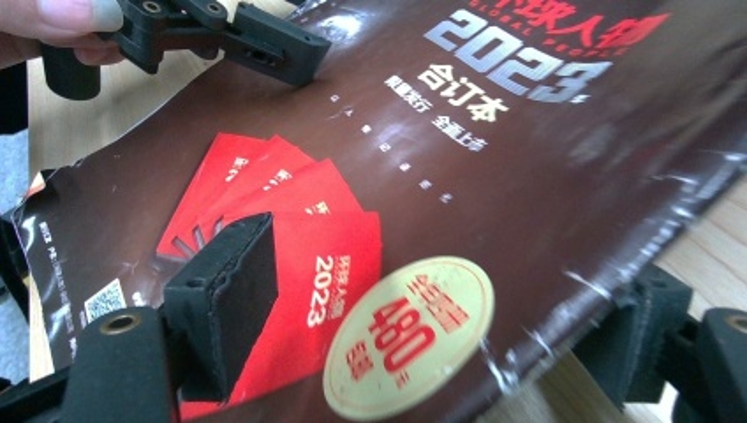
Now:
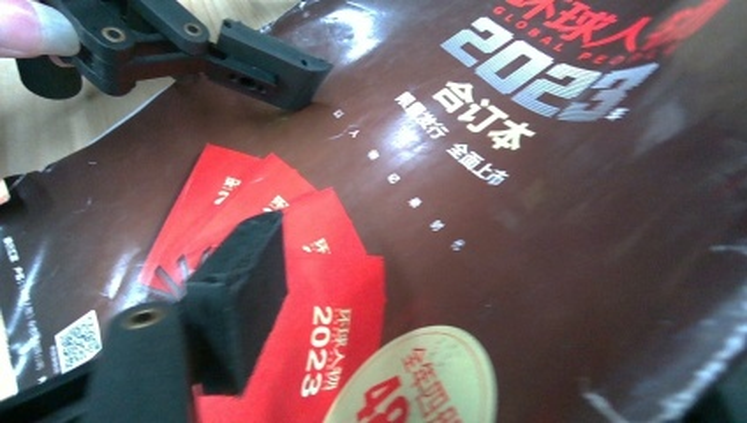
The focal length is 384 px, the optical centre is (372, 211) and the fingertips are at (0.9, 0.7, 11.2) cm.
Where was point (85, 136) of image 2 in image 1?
[112, 134]
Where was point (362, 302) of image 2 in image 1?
[360, 249]
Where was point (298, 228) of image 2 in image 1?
[301, 194]
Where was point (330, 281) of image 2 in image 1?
[330, 236]
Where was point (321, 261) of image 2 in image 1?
[322, 221]
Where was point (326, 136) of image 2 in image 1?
[324, 117]
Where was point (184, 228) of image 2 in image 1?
[197, 203]
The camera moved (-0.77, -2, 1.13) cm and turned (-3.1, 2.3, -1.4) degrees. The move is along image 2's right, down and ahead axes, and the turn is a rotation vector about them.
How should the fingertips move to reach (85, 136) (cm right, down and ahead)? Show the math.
Same point in image 1: (112, 134)
Lens distortion: small
Without the rotation = (112, 134) rotated by (3.1, -2.3, 1.4) degrees = (88, 103)
Parallax in y = 103 - 136 = -33 px
Pixels from centre = 103 - 211 = -108 px
Depth = (focal length · move down - pixels from centre · move ahead) / parallax = (384 · (-2) - (-108) · 1.13) / (-33) = (-768 - (-122.04)) / (-33) = -645.96 / (-33) = 19.6 cm
Right of the camera ≈ -14.8 cm
Down from the camera ≈ -3.9 cm
Offset = (right, down, depth) - fingertips = (-14.8, -3.9, 19.6) - (0.9, 0.7, 11.2) = (-15.7, -4.6, 8.4) cm
If I closed now, would that point be between the fingertips? no
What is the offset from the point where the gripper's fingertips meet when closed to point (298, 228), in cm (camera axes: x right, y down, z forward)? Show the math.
Same point in image 1: (301, 194)
Lens distortion: small
Without the rotation = (301, 194) rotated by (3.1, -2.3, 1.4) degrees = (285, 171)
Parallax in y = 171 - 228 = -57 px
Pixels from centre = 171 - 211 = -40 px
Depth = (focal length · move down - pixels from centre · move ahead) / parallax = (384 · (-2) - (-40) · 1.13) / (-57) = (-768 - (-45.2)) / (-57) = -722.8 / (-57) = 12.7 cm
Right of the camera = (x - centre x) · depth / focal length = (298 - 372) · 12.7 / 384 = -2.4 cm
Down from the camera = (y - centre y) · depth / focal length = (228 - 211) · 12.7 / 384 = 0.6 cm
Offset = (right, down, depth) - fingertips = (-2.4, 0.6, 12.7) - (0.9, 0.7, 11.2) = (-3.3, -0.1, 1.5) cm
If I closed now, would that point be between the fingertips? maybe
